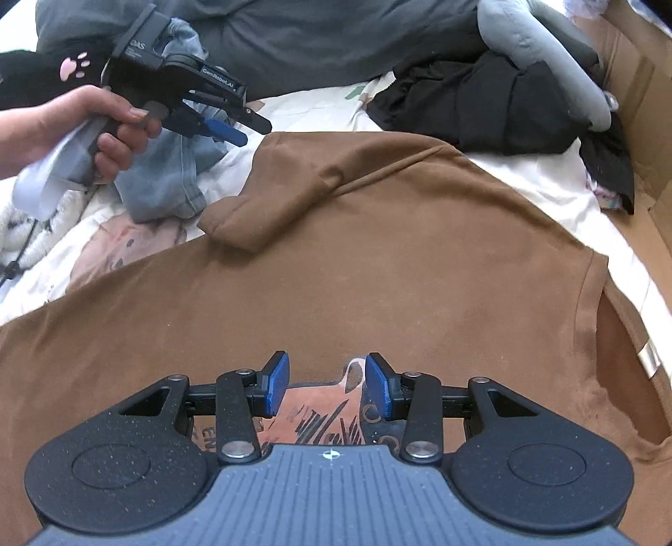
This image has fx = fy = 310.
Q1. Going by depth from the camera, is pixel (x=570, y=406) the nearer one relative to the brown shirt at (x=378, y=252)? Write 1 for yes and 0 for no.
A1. 1

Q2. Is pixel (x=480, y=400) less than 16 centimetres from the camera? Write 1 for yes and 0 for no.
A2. 1

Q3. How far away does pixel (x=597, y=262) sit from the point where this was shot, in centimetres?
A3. 21.1 centimetres

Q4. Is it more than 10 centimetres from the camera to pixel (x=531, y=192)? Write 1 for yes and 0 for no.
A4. 1

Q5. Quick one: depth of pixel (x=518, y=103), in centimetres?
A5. 27.5 centimetres

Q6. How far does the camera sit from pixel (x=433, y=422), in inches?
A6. 2.7 inches

